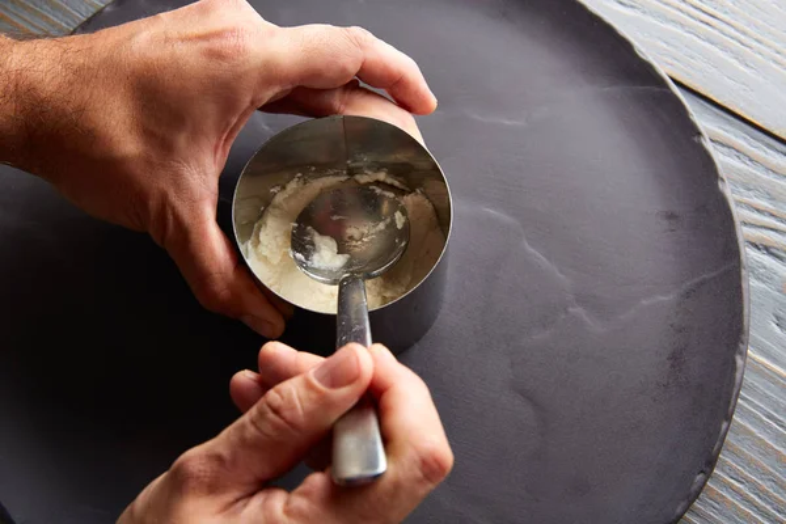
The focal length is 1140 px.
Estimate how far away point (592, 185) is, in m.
0.555
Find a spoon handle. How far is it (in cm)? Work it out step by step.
Pixel: (363, 415)
Opposite edges: (350, 277), (360, 484)
Span in pixels = √((360 − 350)² + (484 − 277)²) = 207 px
Physical span ≈ 7.4 cm
Depth = focal length × physical span / span in pixels = 1140 × 7.4 / 207 = 40.8 cm
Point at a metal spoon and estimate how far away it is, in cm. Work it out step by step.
Pixel: (345, 263)
Opposite edges: (350, 187), (358, 484)
Span in pixels = √((358 − 350)² + (484 − 187)²) = 297 px
Physical span ≈ 13.5 cm
Depth = focal length × physical span / span in pixels = 1140 × 13.5 / 297 = 51.8 cm
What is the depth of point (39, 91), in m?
0.506
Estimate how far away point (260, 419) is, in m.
0.407
